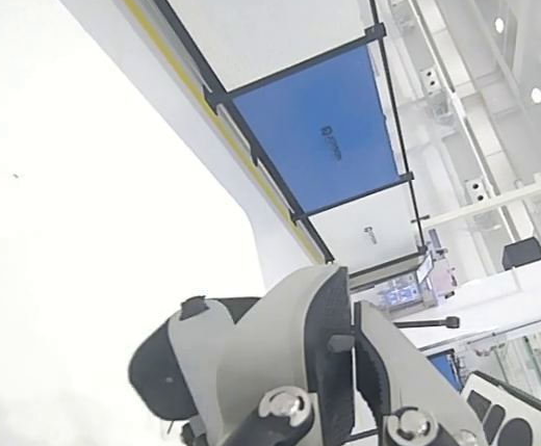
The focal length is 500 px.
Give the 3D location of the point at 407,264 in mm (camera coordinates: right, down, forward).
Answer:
(1189, 356, 3987)

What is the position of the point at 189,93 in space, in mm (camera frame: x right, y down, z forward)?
(-373, -613, 2507)

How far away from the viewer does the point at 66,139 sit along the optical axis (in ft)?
1.341

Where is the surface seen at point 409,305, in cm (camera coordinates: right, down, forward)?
(114.8, 67.3, 375.1)

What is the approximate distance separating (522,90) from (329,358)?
5.678 m

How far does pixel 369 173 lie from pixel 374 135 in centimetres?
32.1

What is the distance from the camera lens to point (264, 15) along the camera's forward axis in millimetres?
2382

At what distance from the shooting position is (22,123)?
369 millimetres

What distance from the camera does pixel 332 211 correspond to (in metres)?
3.612

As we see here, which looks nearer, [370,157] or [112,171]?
[112,171]

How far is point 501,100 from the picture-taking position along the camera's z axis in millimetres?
5179

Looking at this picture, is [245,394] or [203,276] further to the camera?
[203,276]

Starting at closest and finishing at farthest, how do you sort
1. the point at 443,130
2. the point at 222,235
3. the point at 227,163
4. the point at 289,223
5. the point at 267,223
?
the point at 222,235 < the point at 227,163 < the point at 267,223 < the point at 289,223 < the point at 443,130

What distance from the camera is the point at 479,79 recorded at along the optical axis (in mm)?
5307

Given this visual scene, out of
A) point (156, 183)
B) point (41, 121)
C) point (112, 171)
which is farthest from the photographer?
point (156, 183)

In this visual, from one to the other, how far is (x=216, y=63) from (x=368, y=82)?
82.7 cm

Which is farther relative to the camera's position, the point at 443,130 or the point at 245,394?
the point at 443,130

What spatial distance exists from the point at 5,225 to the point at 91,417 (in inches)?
5.13

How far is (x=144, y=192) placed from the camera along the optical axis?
49.4 cm

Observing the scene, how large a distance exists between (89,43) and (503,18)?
5663 millimetres

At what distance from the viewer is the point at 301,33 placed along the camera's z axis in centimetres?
246.4

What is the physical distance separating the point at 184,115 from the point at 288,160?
3.094 ft

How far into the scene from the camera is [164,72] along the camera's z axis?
2.309m
